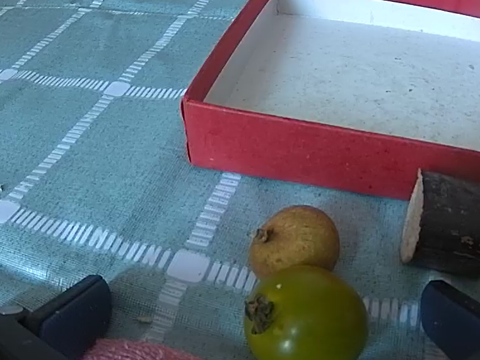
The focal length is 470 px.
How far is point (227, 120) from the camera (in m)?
0.185
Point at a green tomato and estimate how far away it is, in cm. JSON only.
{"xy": [305, 321], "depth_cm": 11.9}
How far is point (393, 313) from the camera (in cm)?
15.1
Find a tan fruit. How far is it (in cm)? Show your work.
Position in the image: (295, 236)
Edge pixels: (250, 245), (338, 234)
Apparent size = sqrt((338 - 250)^2 + (245 - 234)^2) = 89 px
True size: about 2.8 cm
Depth = focal length * true size / apparent size = 470 * 2.8 / 89 = 14.8 cm
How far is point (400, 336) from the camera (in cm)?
14.3
